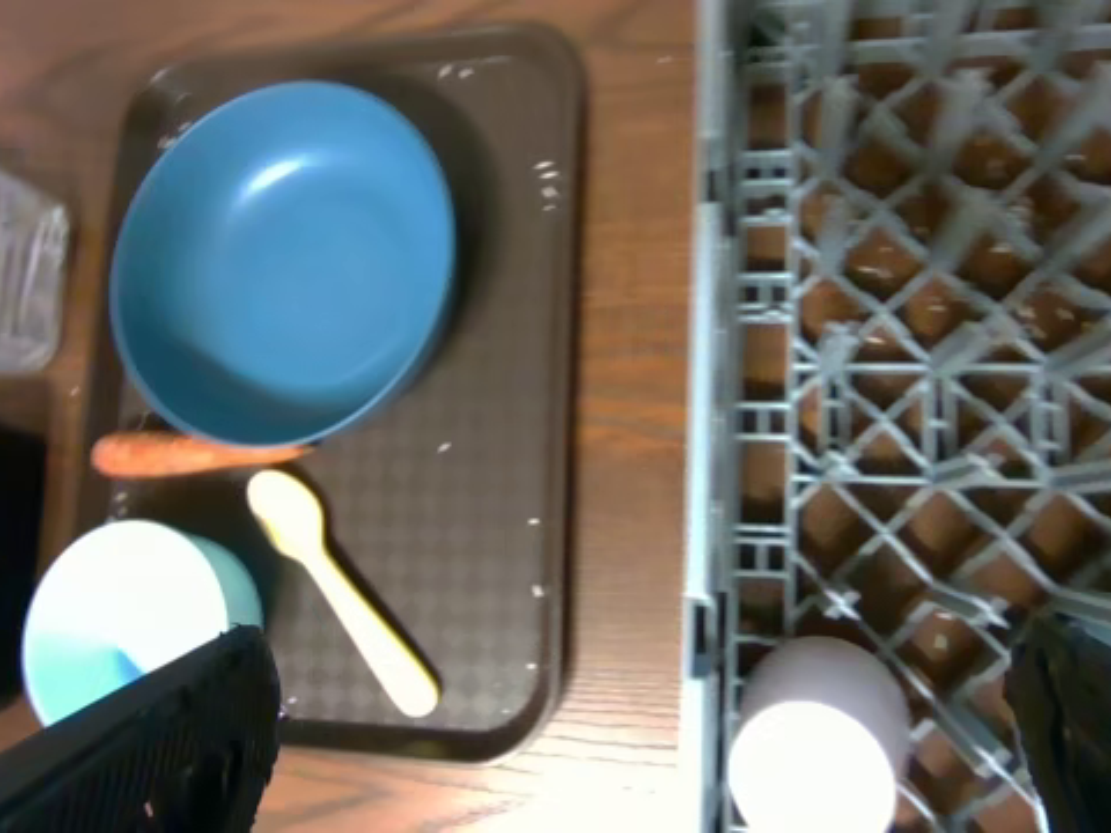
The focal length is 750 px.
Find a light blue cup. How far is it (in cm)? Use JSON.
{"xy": [144, 591], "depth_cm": 42.1}
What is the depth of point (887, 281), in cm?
38.1
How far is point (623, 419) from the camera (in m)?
0.40
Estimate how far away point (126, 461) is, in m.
0.42
